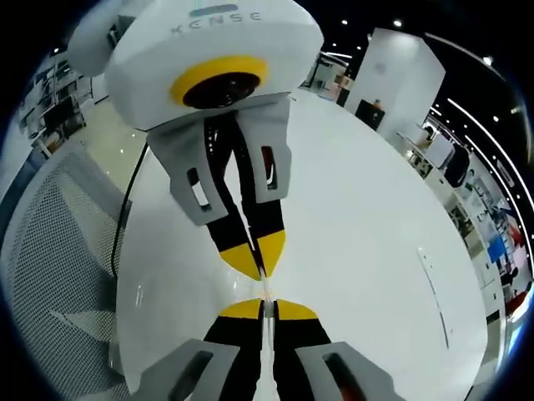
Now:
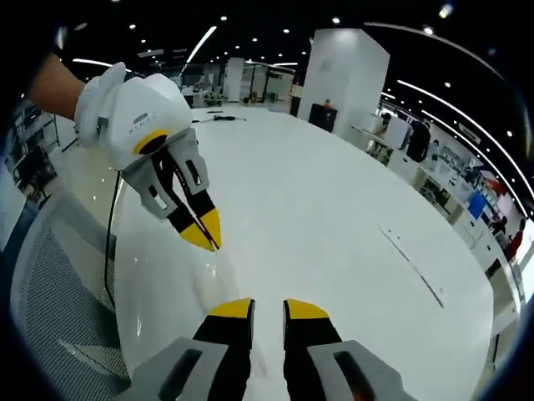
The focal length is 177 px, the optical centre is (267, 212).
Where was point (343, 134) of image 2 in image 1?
[387, 137]
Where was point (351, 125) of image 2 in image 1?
[396, 131]
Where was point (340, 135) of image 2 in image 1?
[385, 138]
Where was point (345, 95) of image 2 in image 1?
[395, 100]
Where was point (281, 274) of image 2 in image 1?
[320, 289]
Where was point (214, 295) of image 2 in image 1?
[242, 302]
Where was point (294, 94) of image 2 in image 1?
[343, 86]
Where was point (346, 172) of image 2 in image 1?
[393, 182]
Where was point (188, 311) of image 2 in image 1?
[207, 316]
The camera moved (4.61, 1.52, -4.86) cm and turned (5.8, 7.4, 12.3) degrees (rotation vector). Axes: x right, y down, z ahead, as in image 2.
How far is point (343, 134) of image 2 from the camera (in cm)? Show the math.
Match in image 1: (387, 137)
Lens distortion: too large to triangulate
Depth ≈ 223.2 cm
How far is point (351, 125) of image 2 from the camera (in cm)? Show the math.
Match in image 1: (396, 131)
Lens distortion: too large to triangulate
Depth ≈ 216.9 cm
